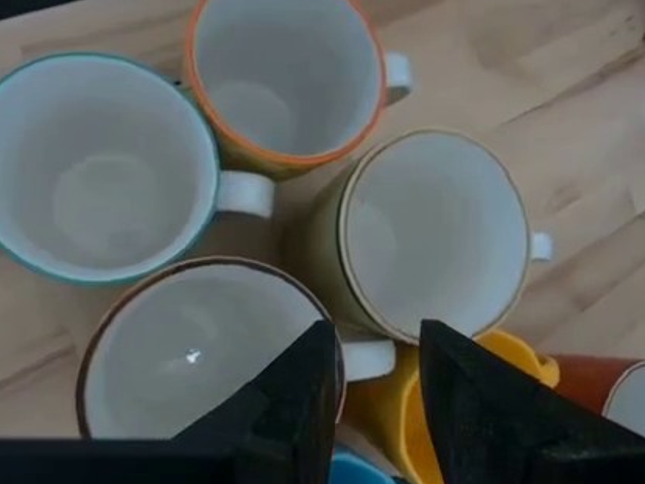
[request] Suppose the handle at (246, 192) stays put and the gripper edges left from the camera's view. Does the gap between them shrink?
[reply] yes
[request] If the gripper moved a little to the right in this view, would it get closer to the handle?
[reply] no
